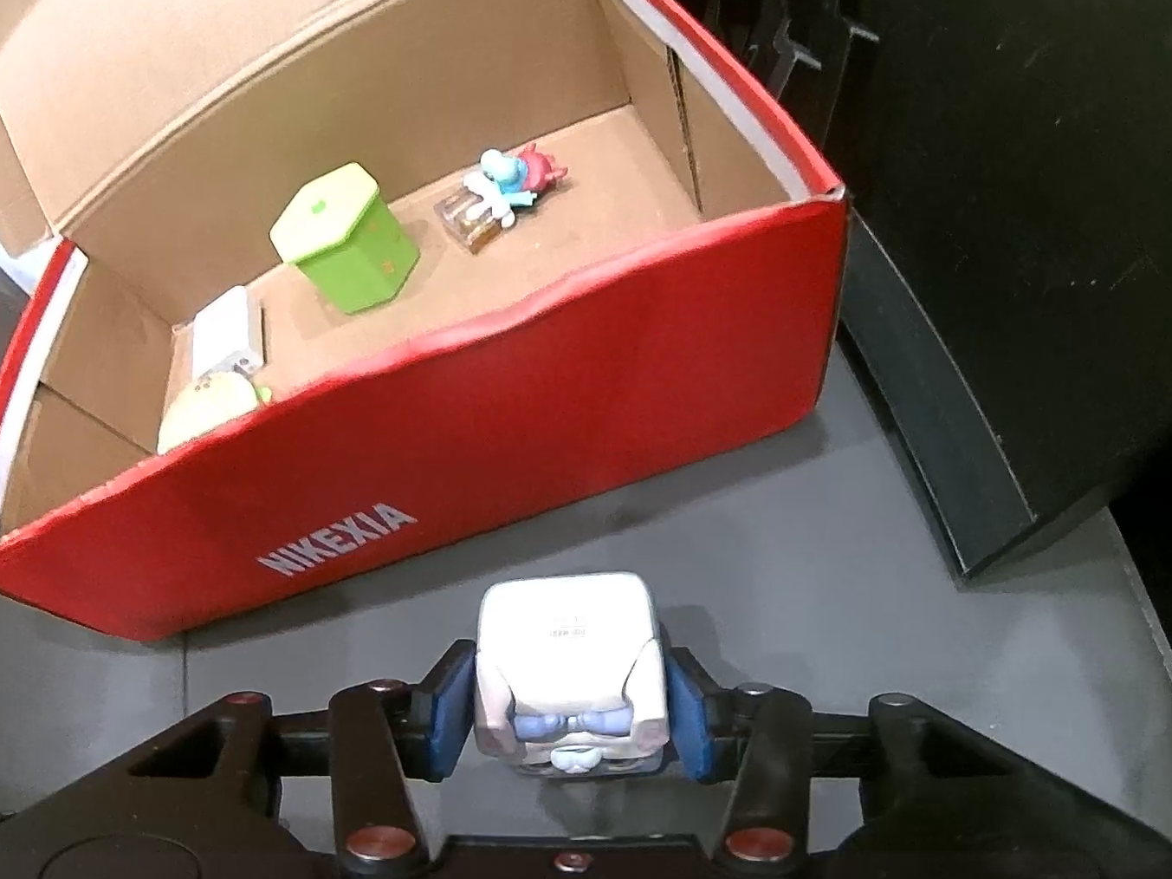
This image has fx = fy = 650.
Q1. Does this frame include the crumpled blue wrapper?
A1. no

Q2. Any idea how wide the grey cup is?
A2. grey cup not visible

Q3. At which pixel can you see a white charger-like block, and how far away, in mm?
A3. (x=234, y=338), 273 millimetres

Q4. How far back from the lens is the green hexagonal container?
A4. 234 millimetres

